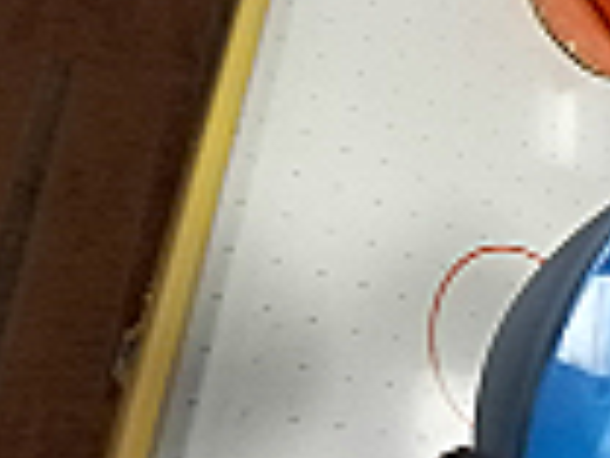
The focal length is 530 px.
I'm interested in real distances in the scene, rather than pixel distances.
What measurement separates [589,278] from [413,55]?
272mm

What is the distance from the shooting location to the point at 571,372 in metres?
0.156

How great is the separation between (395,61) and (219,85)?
0.389ft

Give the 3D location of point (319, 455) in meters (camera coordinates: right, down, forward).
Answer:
(0.008, 0.115, 0.269)

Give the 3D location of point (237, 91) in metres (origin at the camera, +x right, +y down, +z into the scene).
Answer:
(-0.033, -0.070, 0.278)

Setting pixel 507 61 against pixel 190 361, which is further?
pixel 507 61

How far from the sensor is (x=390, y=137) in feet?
1.049

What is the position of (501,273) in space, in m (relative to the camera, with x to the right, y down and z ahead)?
(0.125, 0.028, 0.324)

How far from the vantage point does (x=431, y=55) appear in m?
0.342

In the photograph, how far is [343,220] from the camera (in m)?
0.299

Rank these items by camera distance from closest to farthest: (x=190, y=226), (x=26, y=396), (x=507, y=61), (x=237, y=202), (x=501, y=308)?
(x=190, y=226), (x=237, y=202), (x=501, y=308), (x=507, y=61), (x=26, y=396)

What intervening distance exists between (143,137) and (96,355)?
0.403m

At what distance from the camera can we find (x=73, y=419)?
92.8 cm

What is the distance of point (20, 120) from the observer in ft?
3.304

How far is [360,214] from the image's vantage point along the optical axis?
0.303 meters

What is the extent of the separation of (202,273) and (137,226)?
0.792 meters

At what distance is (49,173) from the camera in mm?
1001

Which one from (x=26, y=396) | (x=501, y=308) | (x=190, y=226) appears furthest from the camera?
(x=26, y=396)

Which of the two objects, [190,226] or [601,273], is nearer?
[601,273]

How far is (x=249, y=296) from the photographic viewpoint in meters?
0.275

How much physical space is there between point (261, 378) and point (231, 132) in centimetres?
12.4

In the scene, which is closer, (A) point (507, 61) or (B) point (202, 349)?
(B) point (202, 349)

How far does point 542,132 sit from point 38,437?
2.958 ft
